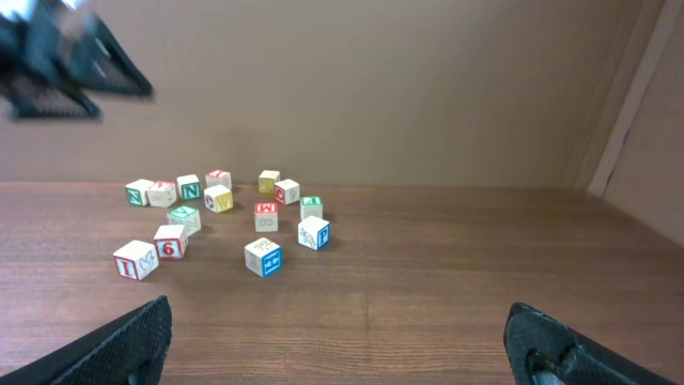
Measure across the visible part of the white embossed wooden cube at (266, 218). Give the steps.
Physical span ~ 3.9 cm
Edges: (266, 203), (266, 231)
Apparent span = 231 - 203 = 28 px
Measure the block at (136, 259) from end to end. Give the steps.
Physical span ~ 4.2 cm
Edges: (126, 244), (147, 275)
Apparent span = sqrt((147 - 126)**2 + (275 - 244)**2) = 37 px
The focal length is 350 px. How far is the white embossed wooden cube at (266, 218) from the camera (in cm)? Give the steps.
Depth = focal length * physical span / apparent span = 350 * 3.9 / 28 = 48.8 cm
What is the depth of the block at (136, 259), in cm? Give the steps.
Depth = focal length * physical span / apparent span = 350 * 4.2 / 37 = 39.7 cm
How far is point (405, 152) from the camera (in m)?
0.630
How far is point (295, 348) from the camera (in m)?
0.311
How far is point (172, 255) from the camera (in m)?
0.419
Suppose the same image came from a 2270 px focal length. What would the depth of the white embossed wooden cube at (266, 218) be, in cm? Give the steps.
Depth = focal length * physical span / apparent span = 2270 * 3.9 / 28 = 316.2 cm
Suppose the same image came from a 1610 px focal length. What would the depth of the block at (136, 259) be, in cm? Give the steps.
Depth = focal length * physical span / apparent span = 1610 * 4.2 / 37 = 182.8 cm
